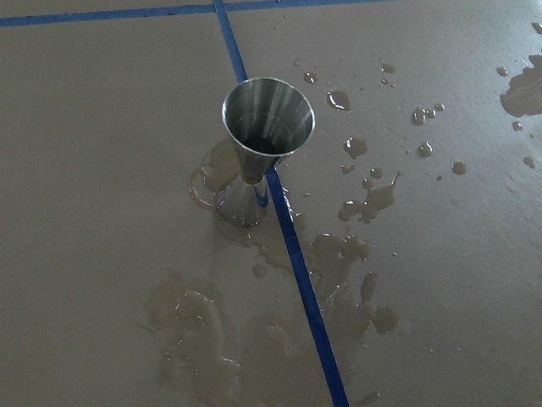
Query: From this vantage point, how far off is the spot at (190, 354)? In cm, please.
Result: around 26.1 centimetres
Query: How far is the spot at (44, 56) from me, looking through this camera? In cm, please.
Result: around 32.3 centimetres
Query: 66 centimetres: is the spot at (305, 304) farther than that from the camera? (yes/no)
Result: no
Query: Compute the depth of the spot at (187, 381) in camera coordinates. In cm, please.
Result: around 25.5 centimetres
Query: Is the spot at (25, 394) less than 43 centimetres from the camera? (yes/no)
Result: yes
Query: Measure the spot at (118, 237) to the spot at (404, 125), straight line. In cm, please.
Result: around 26.5 centimetres
